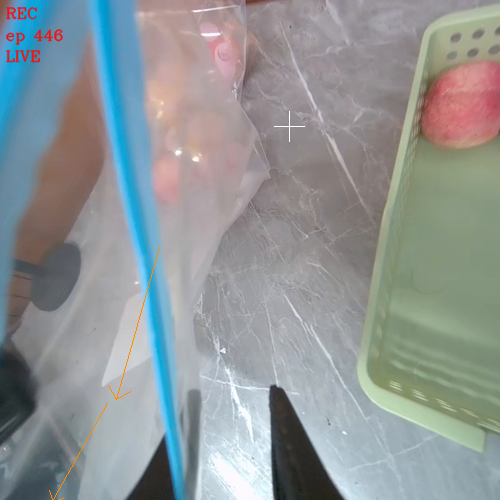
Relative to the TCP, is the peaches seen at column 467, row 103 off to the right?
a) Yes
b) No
a

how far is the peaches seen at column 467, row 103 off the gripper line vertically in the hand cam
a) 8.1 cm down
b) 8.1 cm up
b

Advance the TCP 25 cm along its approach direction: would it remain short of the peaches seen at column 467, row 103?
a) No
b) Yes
a

